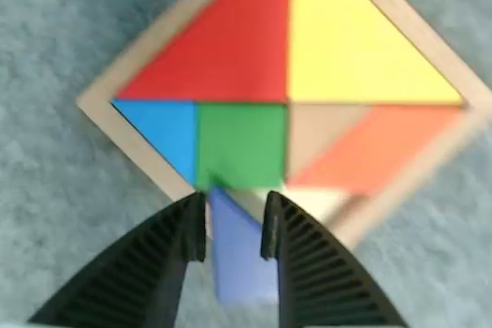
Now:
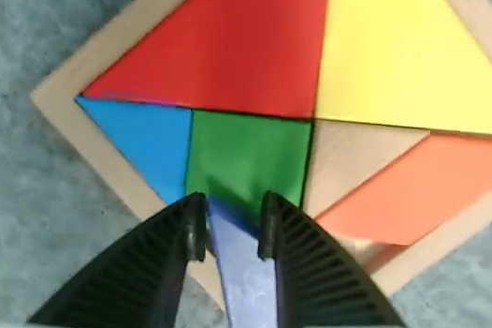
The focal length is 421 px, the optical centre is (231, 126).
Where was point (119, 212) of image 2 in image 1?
[146, 189]
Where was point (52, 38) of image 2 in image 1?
[91, 62]
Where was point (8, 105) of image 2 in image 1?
[59, 114]
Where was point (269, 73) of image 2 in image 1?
[252, 71]
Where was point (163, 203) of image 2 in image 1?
[180, 178]
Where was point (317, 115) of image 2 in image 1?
[290, 100]
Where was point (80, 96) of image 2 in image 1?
[113, 99]
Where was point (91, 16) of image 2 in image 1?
[119, 43]
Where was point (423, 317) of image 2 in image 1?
[395, 255]
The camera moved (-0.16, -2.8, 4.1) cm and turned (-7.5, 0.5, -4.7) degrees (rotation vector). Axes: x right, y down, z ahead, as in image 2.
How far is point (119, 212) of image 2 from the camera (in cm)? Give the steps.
Same point in image 1: (146, 189)
Lens distortion: small
Corrected for the turn = (146, 189) rotated by (7.5, -0.5, 4.7) degrees = (140, 126)
Disparity in y = 126 − 212 = -86 px
Pixels from centre = 126 − 126 = 0 px
Depth = (focal length × move down − pixels from centre × move ahead) / disparity = (421 × (-2.8) − 0 × 4.1) / (-86) = (-1178.8 − 0) / (-86) = -1178.8 / (-86) = 13.7 cm
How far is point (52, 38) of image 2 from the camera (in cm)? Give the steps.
Same point in image 1: (91, 62)
Lens distortion: small
Corrected for the turn = (91, 62) rotated by (7.5, -0.5, 4.7) degrees = (91, -8)
Disparity in y = -8 − 38 = -46 px
Pixels from centre = -8 − 126 = -134 px
Depth = (focal length × move down − pixels from centre × move ahead) / disparity = (421 × (-2.8) − (-134) × 4.1) / (-46) = (-1178.8 − (-549.4)) / (-46) = -629.4 / (-46) = 13.7 cm
